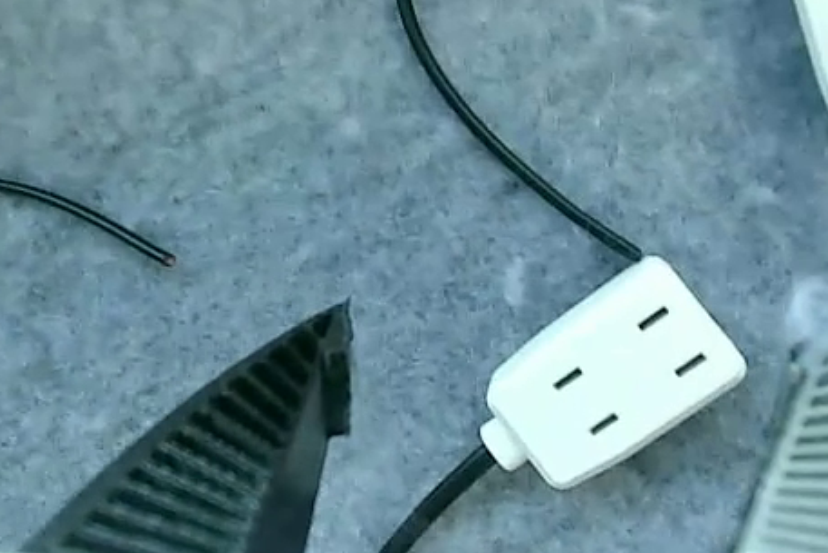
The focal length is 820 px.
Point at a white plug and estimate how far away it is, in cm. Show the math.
Pixel: (636, 358)
Opposite edges: (495, 459), (704, 310)
Size in the image = √((704 - 495)² + (459 - 310)²) = 257 px
Real size ≈ 5.5 cm
Depth = focal length × real size / size in the image = 820 × 5.5 / 257 = 17.5 cm
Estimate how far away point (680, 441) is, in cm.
18.7
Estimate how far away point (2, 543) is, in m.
0.225
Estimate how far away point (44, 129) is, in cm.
21.5
